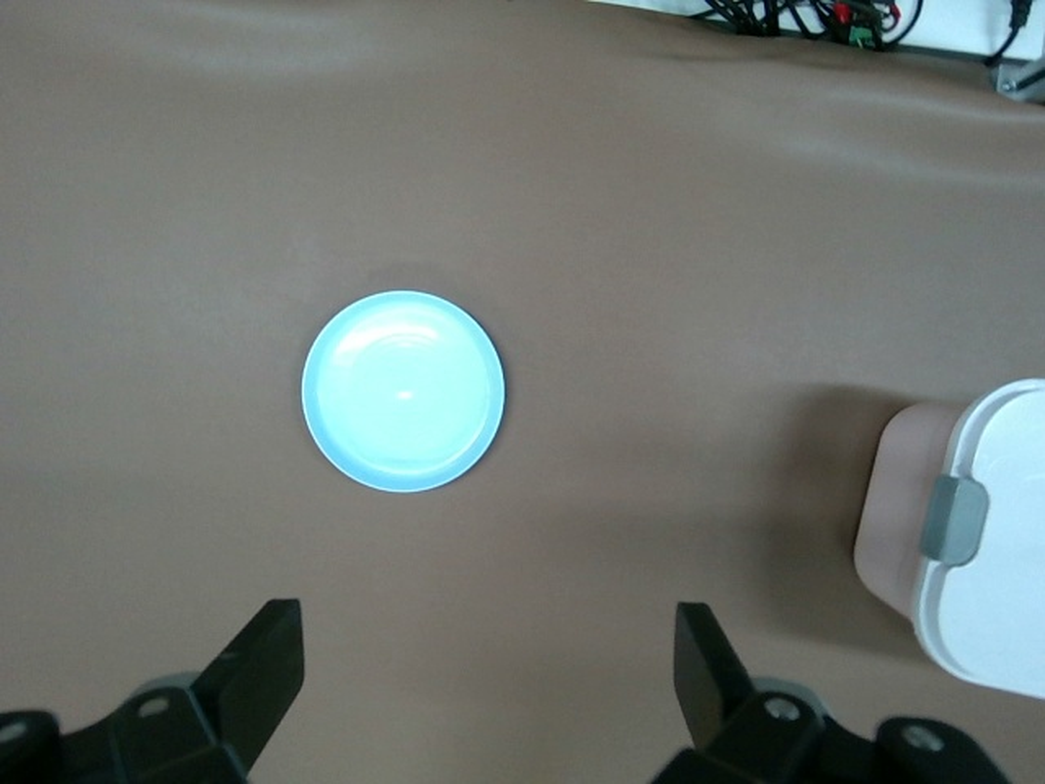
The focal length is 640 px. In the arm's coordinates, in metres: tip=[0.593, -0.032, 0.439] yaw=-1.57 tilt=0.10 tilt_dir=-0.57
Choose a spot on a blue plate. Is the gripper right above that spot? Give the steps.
Blue plate: pixel (405, 391)
Where the gripper would land: (493, 461)
Gap right in the picture ≈ -0.081 m
Gap up in the picture ≈ 0.069 m
Picture right, in the arm's axes = (cos(yaw), sin(yaw)) = (cos(-1.57), sin(-1.57)) = (0.001, -1.000)
Picture up, in the arm's axes = (-sin(yaw), cos(yaw)) = (1.000, 0.001)
Move = gap right * picture right + gap up * picture up = -0.081 * (0.001, -1.000) + 0.069 * (1.000, 0.001) = (0.069, 0.081) m
Target = tip + move = (0.593, -0.032) + (0.069, 0.081) = (0.662, 0.049) m
Length of the move = sqrt(0.069^2 + 0.081^2) = 0.106 m
Lined up (within 0.02 m)? 0.106 >= 0.02, so no
